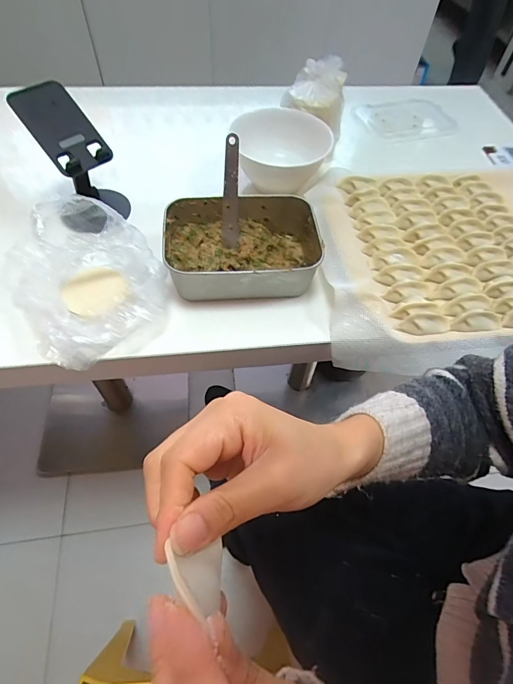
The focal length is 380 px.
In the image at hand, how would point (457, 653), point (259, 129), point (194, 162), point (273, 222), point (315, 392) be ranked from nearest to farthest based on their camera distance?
1. point (457, 653)
2. point (273, 222)
3. point (259, 129)
4. point (194, 162)
5. point (315, 392)

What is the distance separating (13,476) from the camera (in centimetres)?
104.4

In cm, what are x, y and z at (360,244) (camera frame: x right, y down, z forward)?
(13.9, -13.0, 50.9)

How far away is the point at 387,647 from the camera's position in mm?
375

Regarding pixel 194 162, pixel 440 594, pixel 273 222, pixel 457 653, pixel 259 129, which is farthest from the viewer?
pixel 194 162

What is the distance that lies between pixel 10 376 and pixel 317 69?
1.981ft

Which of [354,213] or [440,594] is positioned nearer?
[440,594]

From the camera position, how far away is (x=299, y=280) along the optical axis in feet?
1.418

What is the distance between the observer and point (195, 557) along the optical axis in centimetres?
16.8

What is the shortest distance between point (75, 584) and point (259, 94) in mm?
1170

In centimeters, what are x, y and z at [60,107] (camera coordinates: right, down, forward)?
(-23.5, -28.2, 45.7)

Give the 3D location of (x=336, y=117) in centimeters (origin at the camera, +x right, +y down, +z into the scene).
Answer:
(12.1, -34.1, 57.8)

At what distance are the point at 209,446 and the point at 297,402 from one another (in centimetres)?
102.7

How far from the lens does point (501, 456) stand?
1.034 feet

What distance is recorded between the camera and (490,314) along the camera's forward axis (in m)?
0.440

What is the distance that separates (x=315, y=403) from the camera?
1195 mm

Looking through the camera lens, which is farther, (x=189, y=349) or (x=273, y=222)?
(x=273, y=222)

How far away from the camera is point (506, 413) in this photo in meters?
0.295

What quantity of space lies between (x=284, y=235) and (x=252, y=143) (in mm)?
169

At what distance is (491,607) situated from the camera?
281 millimetres

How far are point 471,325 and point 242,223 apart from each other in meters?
0.302

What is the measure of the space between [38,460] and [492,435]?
3.605 ft

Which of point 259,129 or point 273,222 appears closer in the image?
point 273,222
